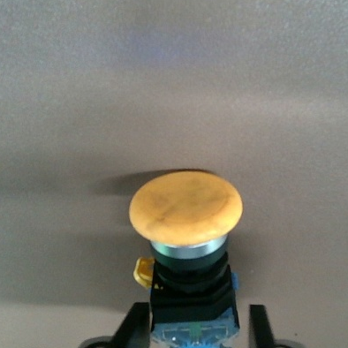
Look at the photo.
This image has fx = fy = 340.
the orange-capped plastic push-button at [186, 206] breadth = 3.7 centimeters
depth reading for the orange-capped plastic push-button at [186, 206] = 11.0 centimeters
